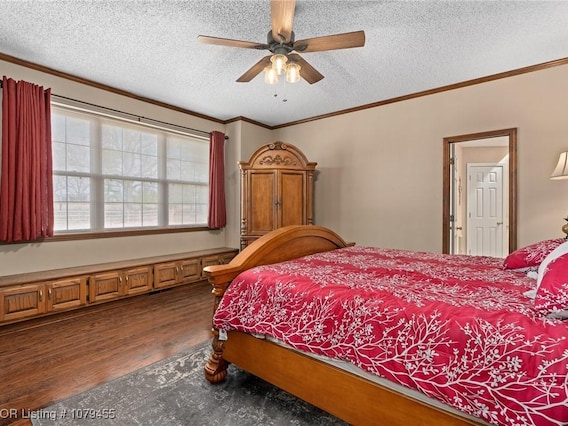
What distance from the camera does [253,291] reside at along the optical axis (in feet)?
6.08

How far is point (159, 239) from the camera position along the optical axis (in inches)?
172

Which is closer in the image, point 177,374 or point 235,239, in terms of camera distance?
point 177,374

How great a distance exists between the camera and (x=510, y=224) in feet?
11.2

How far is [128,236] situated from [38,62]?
2.17 metres

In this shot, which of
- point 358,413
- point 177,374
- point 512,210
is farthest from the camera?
point 512,210

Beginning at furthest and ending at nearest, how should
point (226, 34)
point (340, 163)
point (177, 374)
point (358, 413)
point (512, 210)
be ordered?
point (340, 163) → point (512, 210) → point (226, 34) → point (177, 374) → point (358, 413)

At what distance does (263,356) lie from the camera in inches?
71.4

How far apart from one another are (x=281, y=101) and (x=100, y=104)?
236 centimetres

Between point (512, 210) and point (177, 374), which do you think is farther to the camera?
point (512, 210)

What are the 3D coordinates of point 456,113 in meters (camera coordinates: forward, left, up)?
(3.75, -2.14, 1.24)

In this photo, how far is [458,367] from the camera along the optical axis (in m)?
1.15

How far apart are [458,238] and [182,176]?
4.62m

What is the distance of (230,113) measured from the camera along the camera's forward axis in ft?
15.9

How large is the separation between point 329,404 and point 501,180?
5427 mm

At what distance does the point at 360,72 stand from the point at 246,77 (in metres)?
1.43

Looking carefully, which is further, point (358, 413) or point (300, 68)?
point (300, 68)

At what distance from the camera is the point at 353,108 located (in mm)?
4574

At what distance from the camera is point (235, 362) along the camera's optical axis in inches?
77.5

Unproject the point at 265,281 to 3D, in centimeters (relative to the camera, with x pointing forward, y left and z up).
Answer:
(184, 12, -42)

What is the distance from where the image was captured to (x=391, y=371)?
1.30 meters

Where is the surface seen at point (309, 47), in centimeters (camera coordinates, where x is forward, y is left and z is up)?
(218, -18, 121)

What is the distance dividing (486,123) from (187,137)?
13.4ft
